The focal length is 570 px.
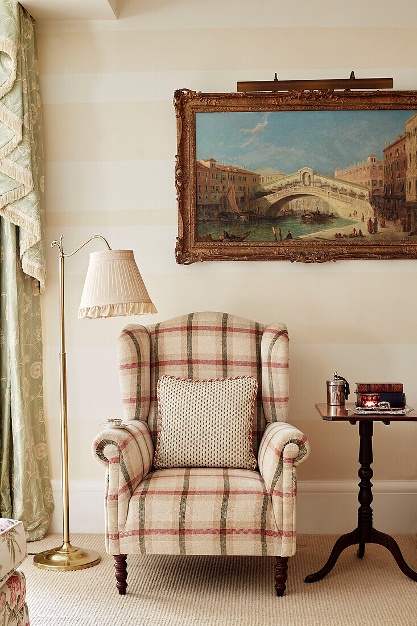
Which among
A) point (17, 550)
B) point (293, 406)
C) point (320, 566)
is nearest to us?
point (17, 550)

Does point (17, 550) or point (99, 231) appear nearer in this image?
point (17, 550)

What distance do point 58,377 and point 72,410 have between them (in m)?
0.20

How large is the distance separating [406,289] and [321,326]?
1.61 ft

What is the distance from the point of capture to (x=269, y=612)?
2174 millimetres

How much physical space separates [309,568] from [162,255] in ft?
5.61

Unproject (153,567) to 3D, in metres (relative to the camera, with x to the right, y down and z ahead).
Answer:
(-0.25, 1.15, 2.57)

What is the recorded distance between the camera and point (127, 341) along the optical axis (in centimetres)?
267

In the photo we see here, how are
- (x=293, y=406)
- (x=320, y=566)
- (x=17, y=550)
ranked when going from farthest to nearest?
(x=293, y=406), (x=320, y=566), (x=17, y=550)

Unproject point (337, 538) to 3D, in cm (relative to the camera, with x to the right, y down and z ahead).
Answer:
(67, 117, 294)

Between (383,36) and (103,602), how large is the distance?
3048mm

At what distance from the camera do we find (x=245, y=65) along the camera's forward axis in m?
3.04

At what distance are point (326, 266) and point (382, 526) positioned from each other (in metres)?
1.41

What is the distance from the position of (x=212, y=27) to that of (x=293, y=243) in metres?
1.24

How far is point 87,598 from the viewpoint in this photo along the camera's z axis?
229cm

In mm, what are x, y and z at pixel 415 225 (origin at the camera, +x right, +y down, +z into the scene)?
(1101, -467, 3016)

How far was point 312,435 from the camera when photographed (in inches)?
121

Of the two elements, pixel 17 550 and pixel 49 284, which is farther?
pixel 49 284

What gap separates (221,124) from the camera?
3.03 metres

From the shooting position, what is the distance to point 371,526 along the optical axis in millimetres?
2506

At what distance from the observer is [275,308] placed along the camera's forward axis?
3.08 m

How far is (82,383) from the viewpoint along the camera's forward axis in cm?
312

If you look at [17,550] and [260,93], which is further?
[260,93]
